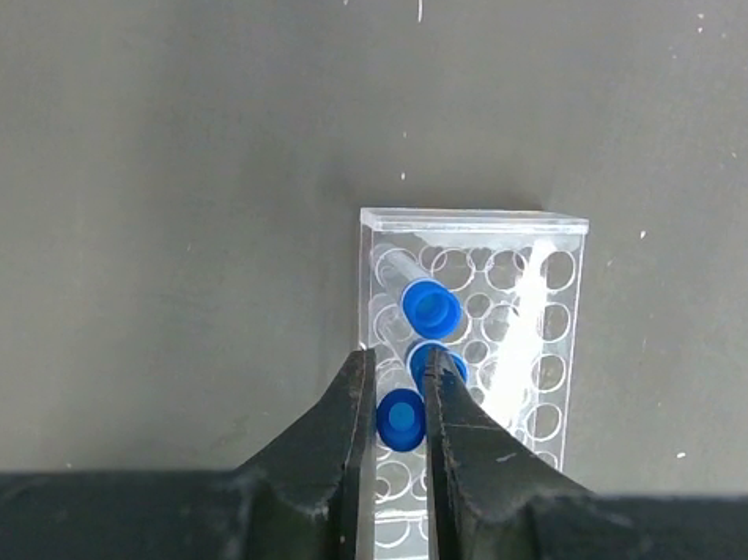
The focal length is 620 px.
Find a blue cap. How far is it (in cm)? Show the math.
Location: (402, 409)
Opposite edges: (400, 389), (400, 450)
Size in the image = 450 - 389 = 61 px
Physical size ≈ 1.3 cm
Distance from the camera = focal length × physical size / size in the image = 620 × 1.3 / 61 = 13.2 cm
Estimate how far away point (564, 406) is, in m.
0.264
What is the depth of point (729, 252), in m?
0.266
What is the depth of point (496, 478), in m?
0.074
